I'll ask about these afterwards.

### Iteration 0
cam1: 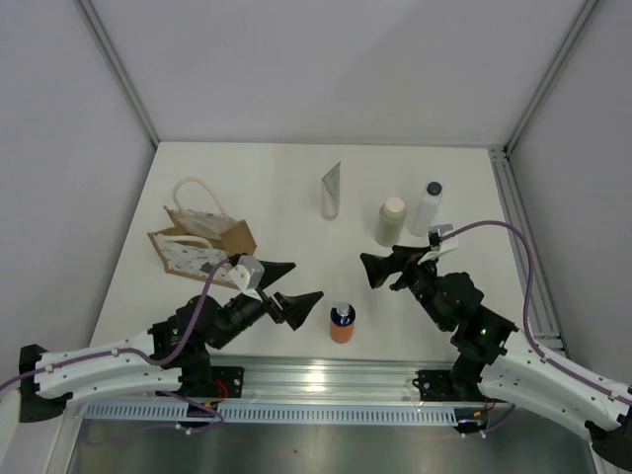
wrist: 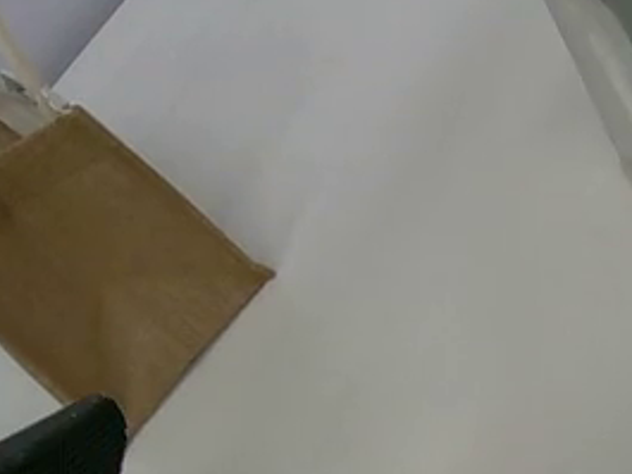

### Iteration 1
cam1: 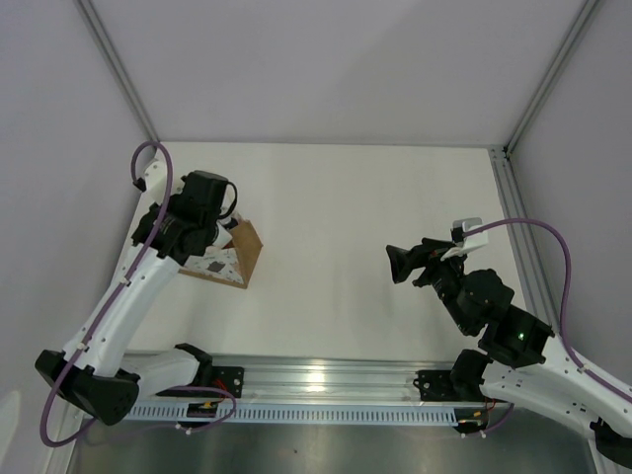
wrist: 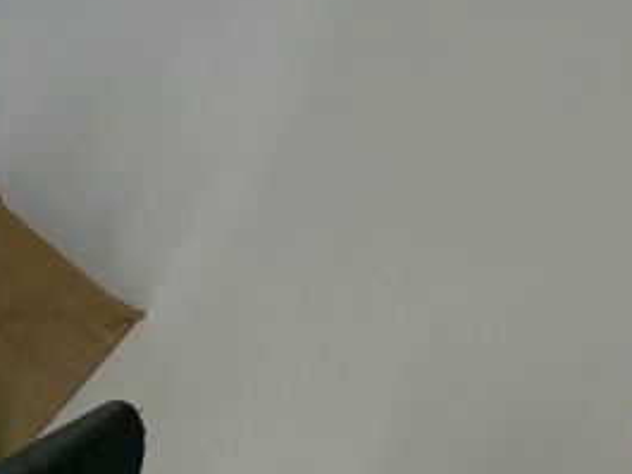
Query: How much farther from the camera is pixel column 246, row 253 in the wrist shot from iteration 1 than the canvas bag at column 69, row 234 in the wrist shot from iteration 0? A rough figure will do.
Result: 122 mm
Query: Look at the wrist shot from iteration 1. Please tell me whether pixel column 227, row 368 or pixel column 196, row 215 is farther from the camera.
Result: pixel column 196, row 215
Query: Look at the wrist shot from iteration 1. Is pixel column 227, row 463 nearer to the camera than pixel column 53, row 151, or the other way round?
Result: pixel column 227, row 463
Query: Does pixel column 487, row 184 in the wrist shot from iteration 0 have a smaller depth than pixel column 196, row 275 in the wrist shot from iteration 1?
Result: yes
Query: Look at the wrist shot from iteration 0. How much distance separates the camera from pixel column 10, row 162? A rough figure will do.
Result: around 457 mm
